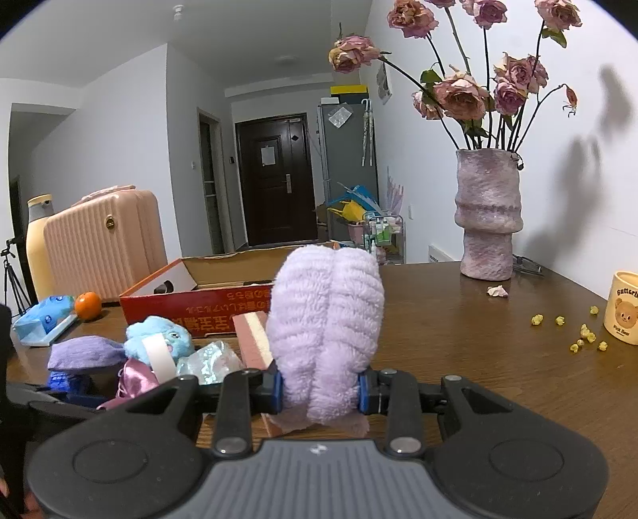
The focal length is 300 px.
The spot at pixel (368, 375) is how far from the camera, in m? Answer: 0.107 m from the camera.
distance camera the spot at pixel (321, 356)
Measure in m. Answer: Roughly 0.109 m.
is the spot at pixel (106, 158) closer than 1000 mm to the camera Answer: no
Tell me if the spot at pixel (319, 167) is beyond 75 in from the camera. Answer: yes
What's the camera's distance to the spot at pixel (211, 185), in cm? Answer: 373.8 cm from the camera.
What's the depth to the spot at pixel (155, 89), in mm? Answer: Approximately 2129 mm.
